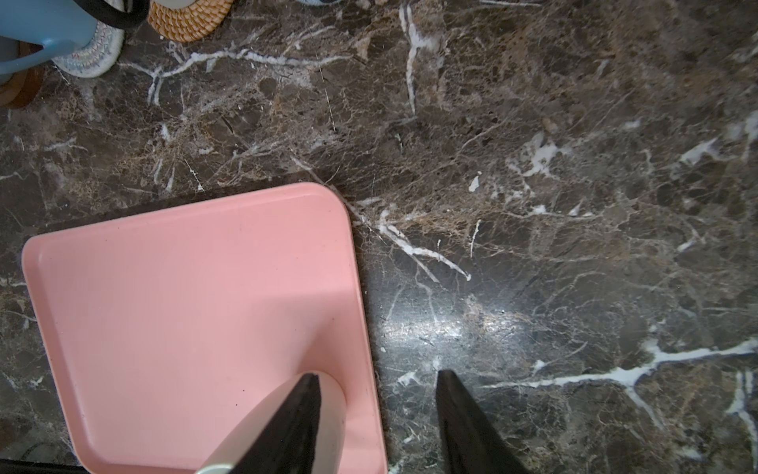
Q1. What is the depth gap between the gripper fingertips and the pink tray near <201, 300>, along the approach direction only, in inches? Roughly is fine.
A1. around 6 inches

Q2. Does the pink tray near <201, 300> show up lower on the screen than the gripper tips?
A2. no

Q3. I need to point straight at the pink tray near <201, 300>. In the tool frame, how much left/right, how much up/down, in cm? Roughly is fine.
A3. left 17 centimetres; down 8 centimetres

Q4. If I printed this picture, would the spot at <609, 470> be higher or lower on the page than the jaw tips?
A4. lower

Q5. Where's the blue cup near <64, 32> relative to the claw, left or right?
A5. left

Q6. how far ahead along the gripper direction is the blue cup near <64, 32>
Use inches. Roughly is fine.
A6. around 8 inches

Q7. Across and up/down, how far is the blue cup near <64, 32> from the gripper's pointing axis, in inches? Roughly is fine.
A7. left 10 inches; up 5 inches

